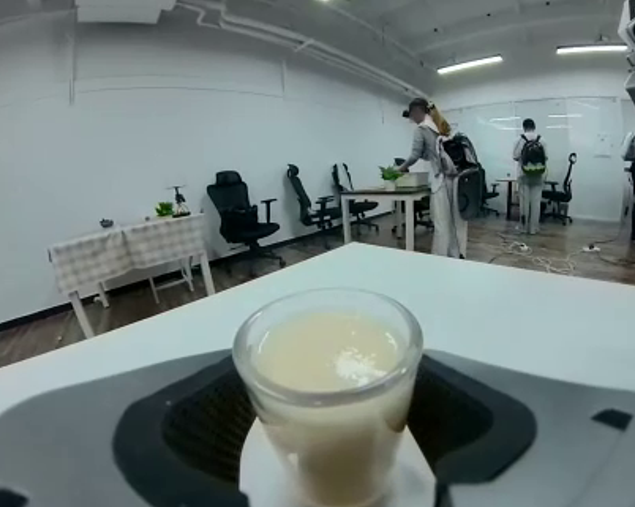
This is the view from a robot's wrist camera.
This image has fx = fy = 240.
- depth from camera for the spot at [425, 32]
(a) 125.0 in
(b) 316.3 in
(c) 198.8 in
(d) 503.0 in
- (a) 125.0 in
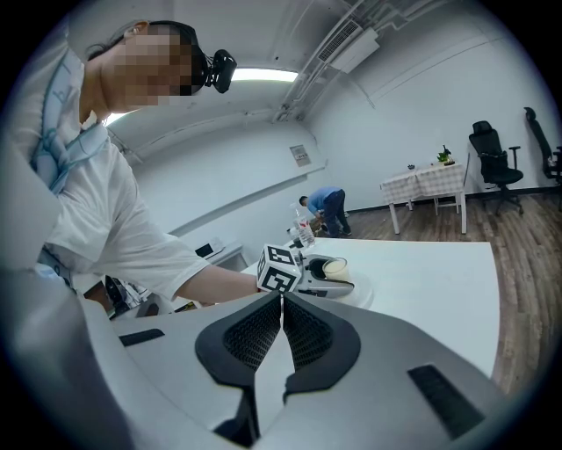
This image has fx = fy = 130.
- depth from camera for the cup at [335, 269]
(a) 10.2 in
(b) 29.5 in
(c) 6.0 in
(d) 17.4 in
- (a) 10.2 in
